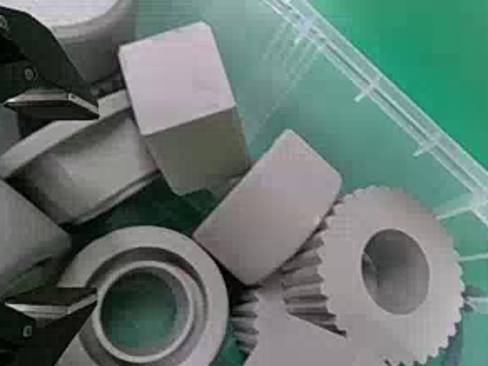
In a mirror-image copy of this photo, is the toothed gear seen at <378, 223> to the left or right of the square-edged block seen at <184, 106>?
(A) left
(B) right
(A)
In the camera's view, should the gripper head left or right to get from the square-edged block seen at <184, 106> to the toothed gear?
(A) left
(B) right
(B)
